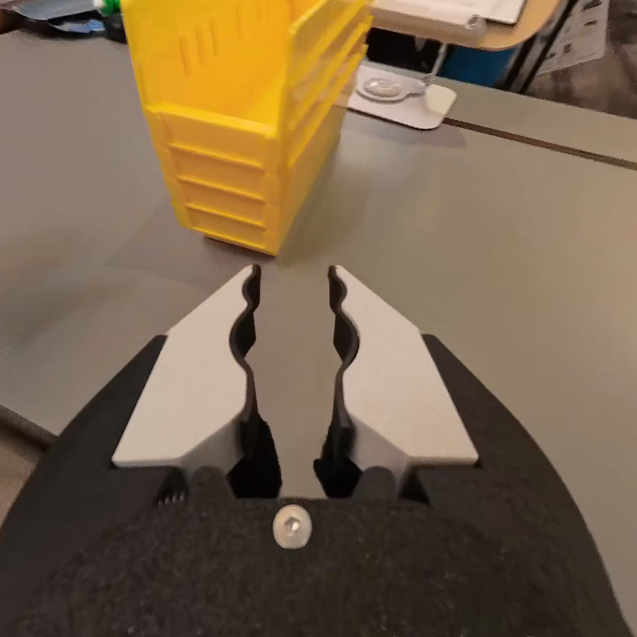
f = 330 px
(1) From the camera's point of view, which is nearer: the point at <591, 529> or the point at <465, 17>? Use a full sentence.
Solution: Measured from the camera, the closer of the point at <591, 529> and the point at <465, 17> is the point at <591, 529>.
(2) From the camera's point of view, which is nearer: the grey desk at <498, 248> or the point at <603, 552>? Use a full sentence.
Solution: Measured from the camera, the closer of the grey desk at <498, 248> and the point at <603, 552> is the point at <603, 552>.
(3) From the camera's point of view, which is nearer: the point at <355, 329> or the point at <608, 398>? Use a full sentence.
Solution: Measured from the camera, the closer of the point at <355, 329> and the point at <608, 398> is the point at <355, 329>.
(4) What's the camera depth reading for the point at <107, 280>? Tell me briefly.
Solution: The depth of the point at <107, 280> is 11.0 inches.
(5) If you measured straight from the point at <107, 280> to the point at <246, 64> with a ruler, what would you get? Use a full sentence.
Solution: Going straight from the point at <107, 280> to the point at <246, 64> covers 9.8 inches.
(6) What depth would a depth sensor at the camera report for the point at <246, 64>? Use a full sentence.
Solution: The z-distance from the camera to the point at <246, 64> is 12.0 inches.
